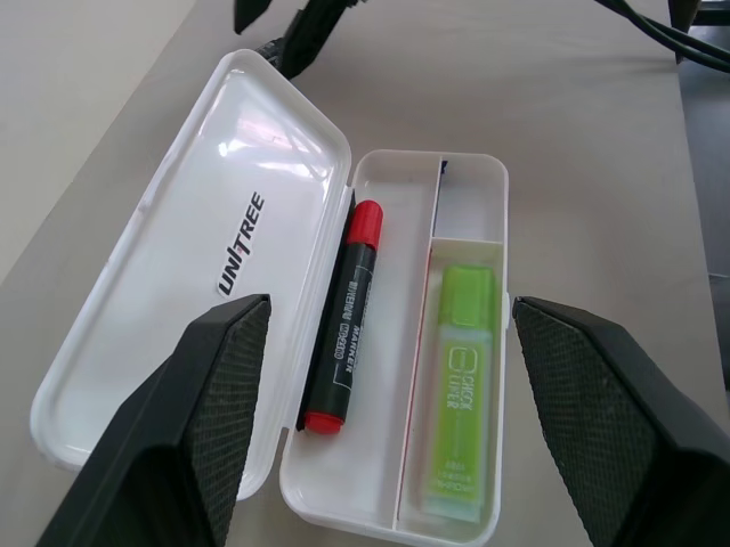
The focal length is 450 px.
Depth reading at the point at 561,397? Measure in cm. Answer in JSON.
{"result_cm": 8.2}
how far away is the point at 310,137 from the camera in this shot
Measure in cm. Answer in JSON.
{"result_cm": 24.4}
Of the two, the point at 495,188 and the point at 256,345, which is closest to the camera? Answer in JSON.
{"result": "point at 256,345"}
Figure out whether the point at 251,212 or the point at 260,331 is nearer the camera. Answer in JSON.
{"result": "point at 260,331"}
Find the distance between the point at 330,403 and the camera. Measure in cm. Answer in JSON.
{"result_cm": 19.0}
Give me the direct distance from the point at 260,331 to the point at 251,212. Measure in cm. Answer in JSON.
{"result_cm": 11.3}
